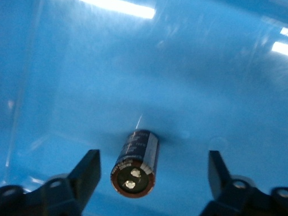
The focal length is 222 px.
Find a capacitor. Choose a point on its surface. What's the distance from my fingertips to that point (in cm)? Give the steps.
Where the fingertips would meet: pixel (153, 166), depth ~ 16.4 cm
Capacitor: pixel (134, 163), depth ~ 14.5 cm
Ahead = object depth - fingertip depth = 14.5 - 16.4 = -1.9 cm
Right of the fingertips ~ -1.2 cm
Down from the fingertips ~ -0.9 cm
Distance = sqrt(ahead**2 + right**2 + down**2) = sqrt((-1.9)**2 + (-1.2)**2 + (-0.9)**2) = 2.4 cm
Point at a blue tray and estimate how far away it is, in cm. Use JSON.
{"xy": [183, 57], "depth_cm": 17.3}
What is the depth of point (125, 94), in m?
0.181
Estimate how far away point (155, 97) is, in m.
0.181
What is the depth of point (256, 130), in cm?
18.6
